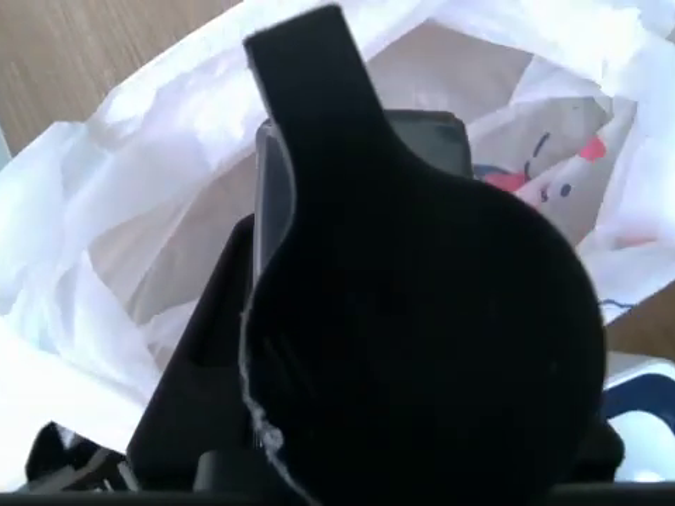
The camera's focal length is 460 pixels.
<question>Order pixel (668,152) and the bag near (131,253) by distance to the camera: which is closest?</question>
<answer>Pixel (668,152).</answer>
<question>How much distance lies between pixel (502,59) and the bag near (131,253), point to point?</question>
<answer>23.8cm.</answer>
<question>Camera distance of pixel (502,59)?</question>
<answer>27.3cm.</answer>
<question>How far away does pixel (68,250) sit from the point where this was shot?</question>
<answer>21.4cm.</answer>
